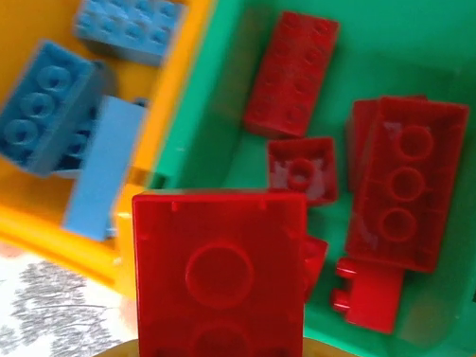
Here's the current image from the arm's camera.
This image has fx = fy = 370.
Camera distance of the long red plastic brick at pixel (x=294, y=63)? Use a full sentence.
The z-distance from the camera to the long red plastic brick at pixel (x=294, y=63) is 187 mm.
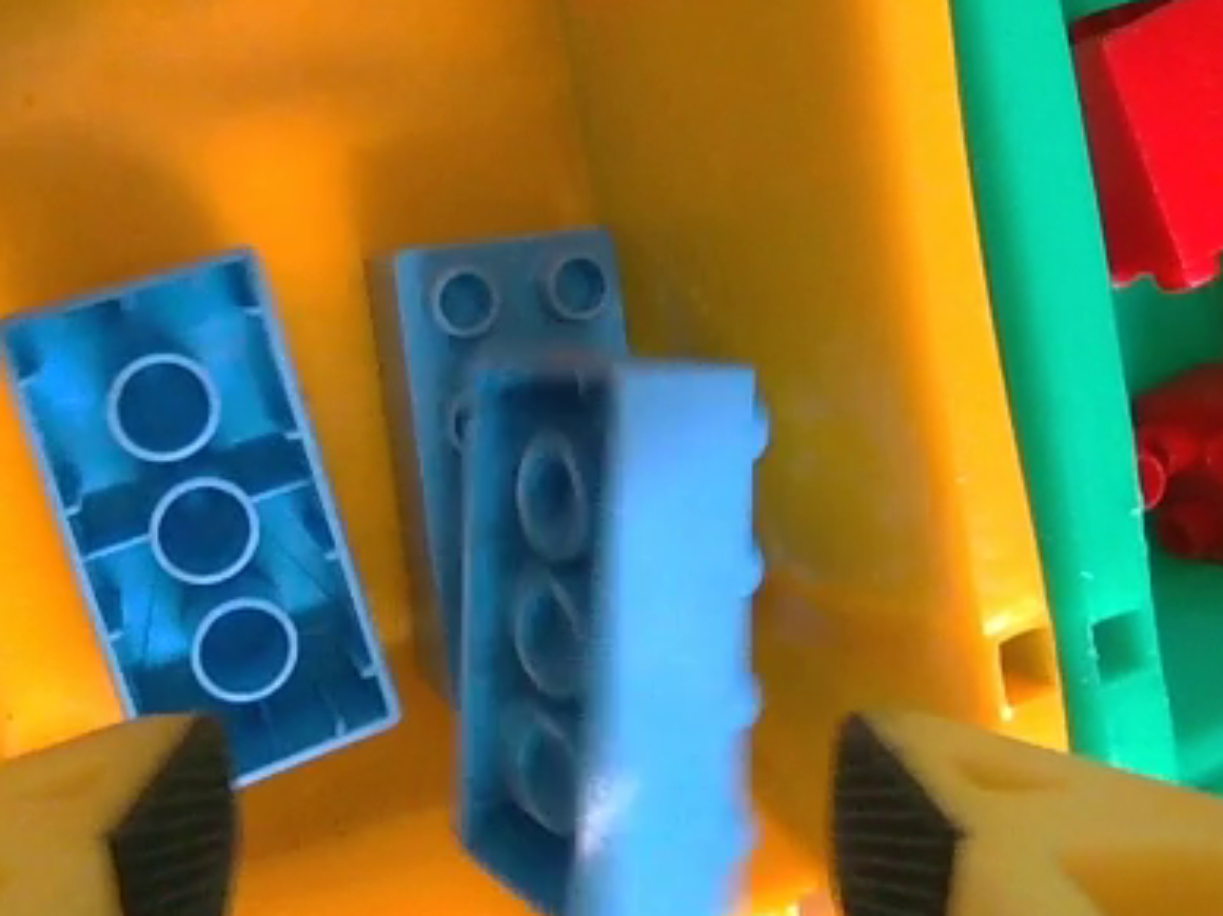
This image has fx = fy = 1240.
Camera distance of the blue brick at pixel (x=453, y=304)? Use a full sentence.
The z-distance from the camera to the blue brick at pixel (x=453, y=304) is 165 mm.
